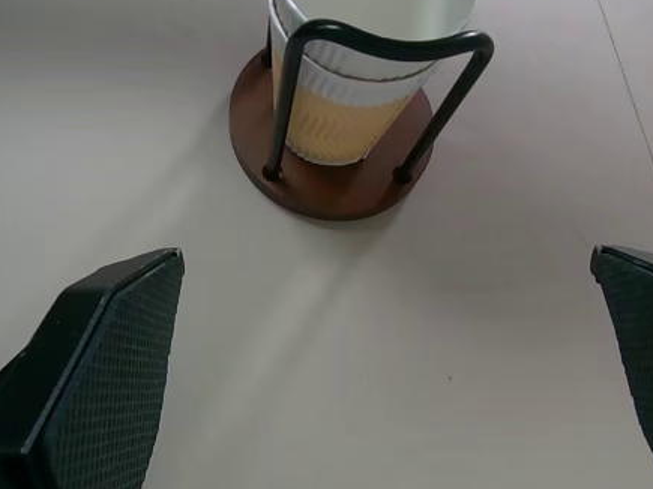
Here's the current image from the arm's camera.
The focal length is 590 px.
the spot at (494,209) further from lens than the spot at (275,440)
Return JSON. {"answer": true}
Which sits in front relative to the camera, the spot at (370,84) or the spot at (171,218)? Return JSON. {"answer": "spot at (370,84)"}
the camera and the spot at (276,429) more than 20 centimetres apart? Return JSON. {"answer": true}
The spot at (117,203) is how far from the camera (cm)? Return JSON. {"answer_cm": 27.1}
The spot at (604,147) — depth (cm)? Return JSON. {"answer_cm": 33.0}
